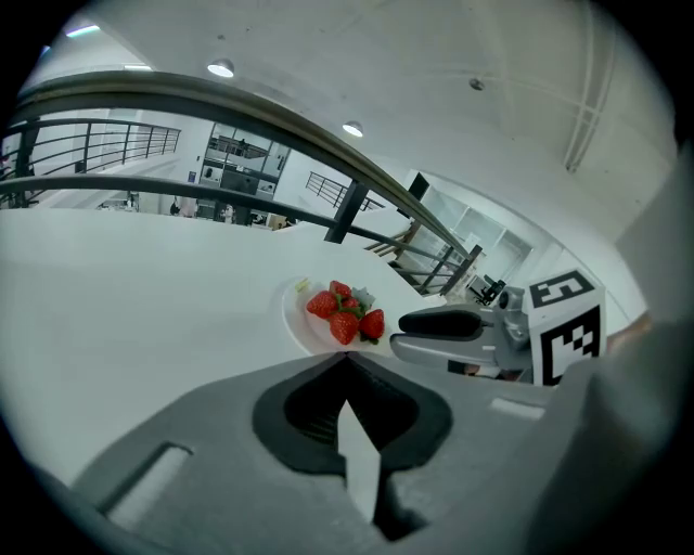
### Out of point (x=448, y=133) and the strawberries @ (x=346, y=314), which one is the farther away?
point (x=448, y=133)

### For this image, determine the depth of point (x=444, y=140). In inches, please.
~105.0 in

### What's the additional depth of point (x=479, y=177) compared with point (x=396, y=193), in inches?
~70.4 in

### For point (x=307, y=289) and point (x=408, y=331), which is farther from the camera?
point (x=307, y=289)

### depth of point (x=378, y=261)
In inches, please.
~19.9 in

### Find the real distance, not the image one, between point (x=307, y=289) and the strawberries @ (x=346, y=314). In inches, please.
~3.0 in

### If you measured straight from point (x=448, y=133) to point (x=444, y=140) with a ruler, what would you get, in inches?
~7.5 in

